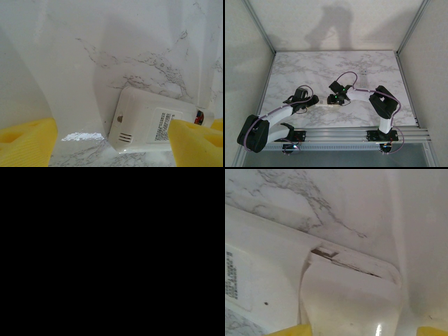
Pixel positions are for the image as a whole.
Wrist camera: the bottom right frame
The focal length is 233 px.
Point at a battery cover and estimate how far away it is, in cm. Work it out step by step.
Location: (351, 328)
Edges: (305, 309), (394, 335)
Size in the image = sqrt((394 - 305)^2 + (335 - 309)^2) = 93 px
True size ≈ 3.7 cm
Distance = focal length * true size / size in the image = 233 * 3.7 / 93 = 9.3 cm
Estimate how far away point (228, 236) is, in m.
0.10
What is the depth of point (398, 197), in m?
0.09
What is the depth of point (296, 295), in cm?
9.6
